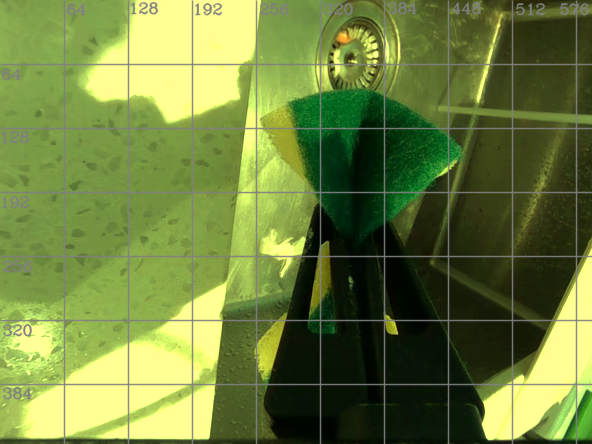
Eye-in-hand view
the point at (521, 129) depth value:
19.8in
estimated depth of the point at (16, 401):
4.2in
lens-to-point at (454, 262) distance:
23.3in
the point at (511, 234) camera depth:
20.7in
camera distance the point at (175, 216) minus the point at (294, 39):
-9.9in
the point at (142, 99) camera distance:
3.9in
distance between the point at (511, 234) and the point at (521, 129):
5.4in
